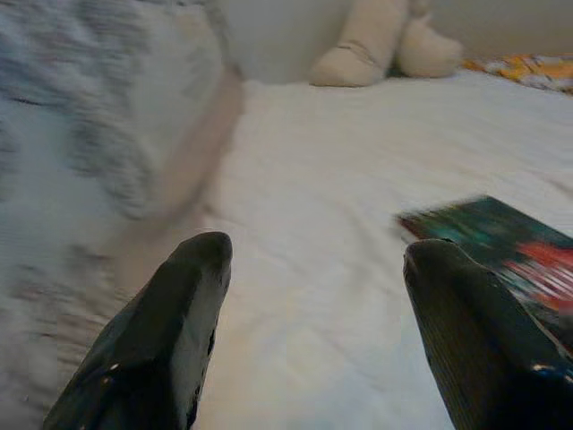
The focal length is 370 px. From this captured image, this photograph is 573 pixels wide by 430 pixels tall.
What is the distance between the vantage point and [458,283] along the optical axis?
2.89 inches

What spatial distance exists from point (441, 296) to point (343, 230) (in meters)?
0.316

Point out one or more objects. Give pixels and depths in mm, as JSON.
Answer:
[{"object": "book", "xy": [501, 246], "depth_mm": 344}]

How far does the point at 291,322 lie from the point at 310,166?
30.4 centimetres

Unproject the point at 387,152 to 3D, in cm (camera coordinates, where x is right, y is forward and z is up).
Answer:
(15.9, 57.8, 10.0)

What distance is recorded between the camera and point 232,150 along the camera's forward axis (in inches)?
24.84

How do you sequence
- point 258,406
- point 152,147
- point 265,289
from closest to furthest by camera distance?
1. point 258,406
2. point 265,289
3. point 152,147

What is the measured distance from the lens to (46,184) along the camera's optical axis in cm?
24.2

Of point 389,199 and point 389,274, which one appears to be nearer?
point 389,274

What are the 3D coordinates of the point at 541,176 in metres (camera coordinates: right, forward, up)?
(0.346, 0.490, 0.053)

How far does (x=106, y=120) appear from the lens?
0.337 metres

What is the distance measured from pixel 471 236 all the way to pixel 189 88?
552 mm

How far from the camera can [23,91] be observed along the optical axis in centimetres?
23.9

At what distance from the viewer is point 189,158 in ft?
1.842

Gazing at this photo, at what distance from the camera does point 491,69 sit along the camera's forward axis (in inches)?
40.12

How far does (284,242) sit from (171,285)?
316 millimetres

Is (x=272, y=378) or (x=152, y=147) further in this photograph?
(x=152, y=147)

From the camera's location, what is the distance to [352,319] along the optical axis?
0.958 feet
